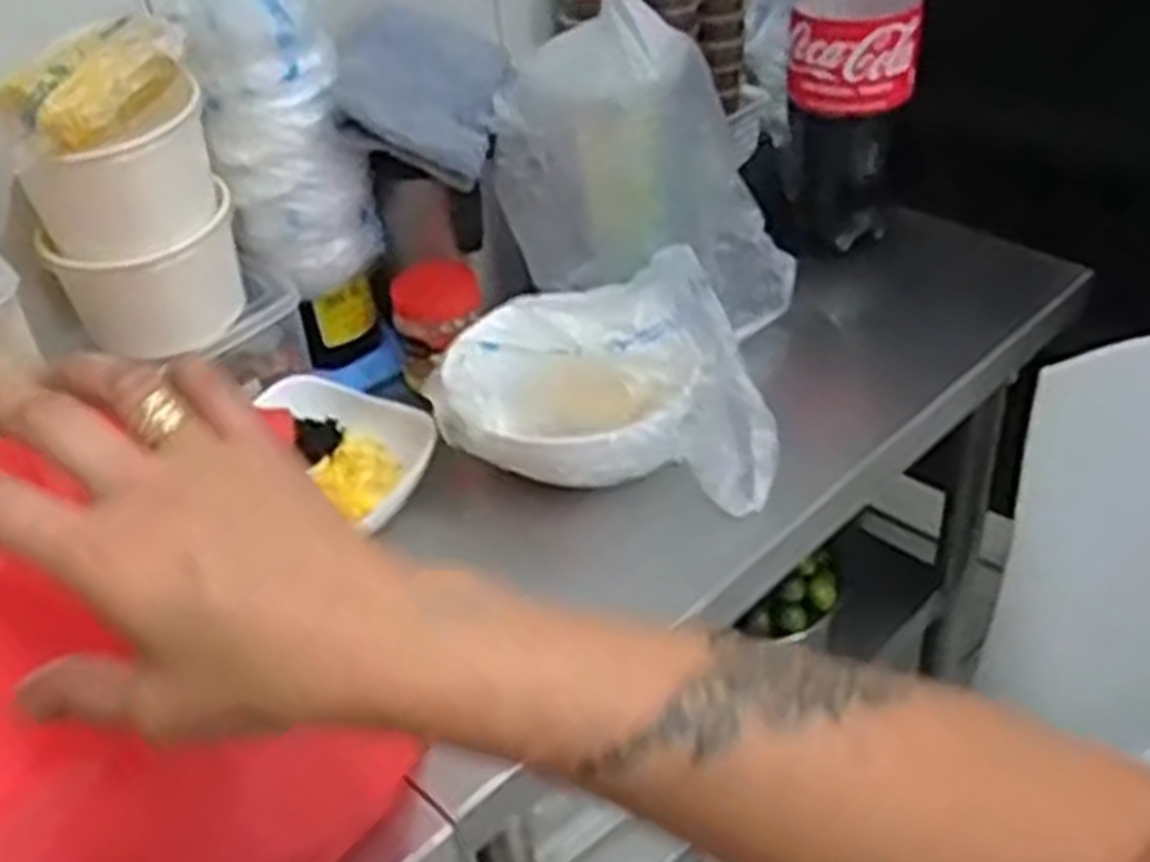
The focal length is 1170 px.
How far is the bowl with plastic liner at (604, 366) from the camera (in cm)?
78.4
